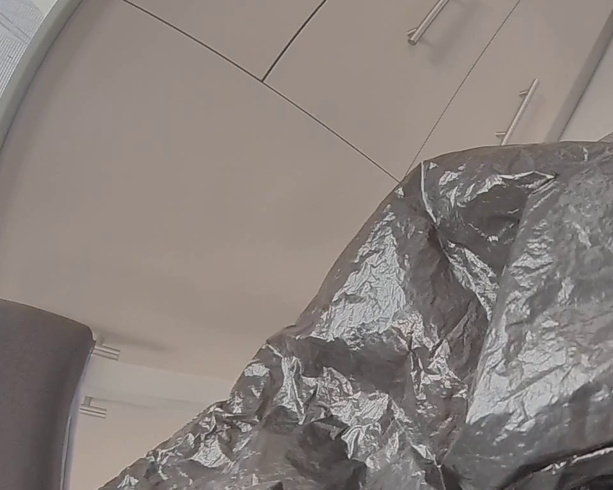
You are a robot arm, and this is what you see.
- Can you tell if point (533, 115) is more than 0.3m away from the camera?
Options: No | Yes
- Yes
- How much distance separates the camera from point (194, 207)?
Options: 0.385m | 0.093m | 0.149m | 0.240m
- 0.385m
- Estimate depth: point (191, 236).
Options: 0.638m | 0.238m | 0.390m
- 0.390m
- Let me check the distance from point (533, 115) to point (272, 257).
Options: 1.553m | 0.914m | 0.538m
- 0.538m
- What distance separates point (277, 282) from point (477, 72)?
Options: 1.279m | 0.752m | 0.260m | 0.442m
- 0.442m
